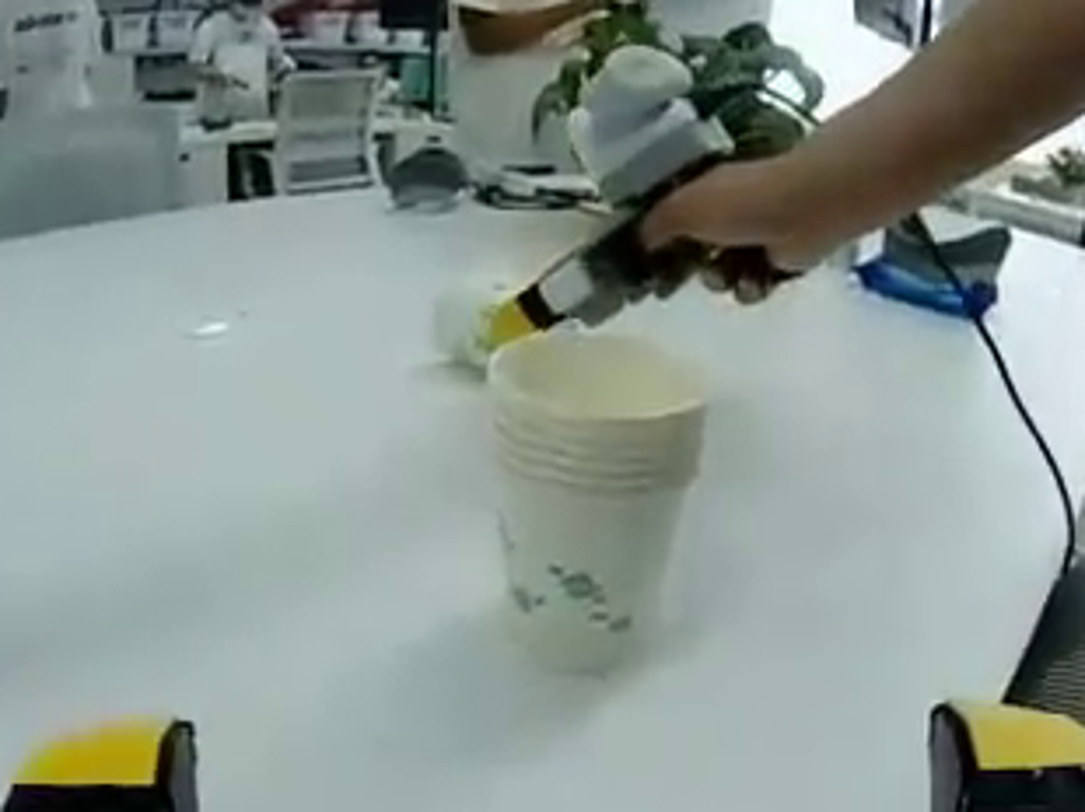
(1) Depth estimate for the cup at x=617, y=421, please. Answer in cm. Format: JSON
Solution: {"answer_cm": 20.9}
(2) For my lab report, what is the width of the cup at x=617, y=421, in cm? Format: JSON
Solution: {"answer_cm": 5.9}
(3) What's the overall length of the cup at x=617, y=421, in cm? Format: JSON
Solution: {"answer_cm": 12.4}
